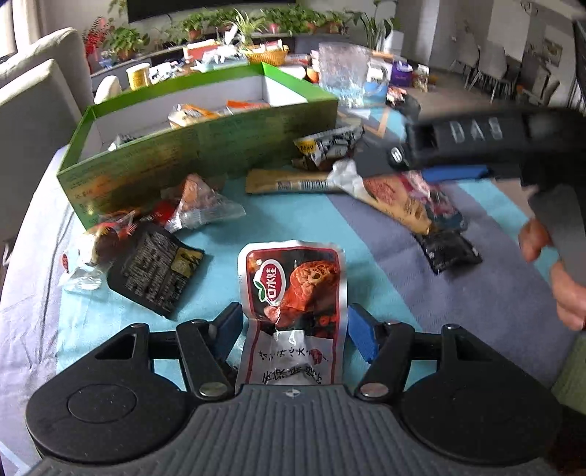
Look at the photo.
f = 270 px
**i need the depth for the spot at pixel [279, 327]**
13.8 centimeters

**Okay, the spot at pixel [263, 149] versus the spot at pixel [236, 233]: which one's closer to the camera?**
the spot at pixel [236, 233]

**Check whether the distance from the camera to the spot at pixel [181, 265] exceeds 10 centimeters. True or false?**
true

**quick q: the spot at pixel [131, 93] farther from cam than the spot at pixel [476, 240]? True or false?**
true

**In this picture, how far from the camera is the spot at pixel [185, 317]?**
16.3 centimeters

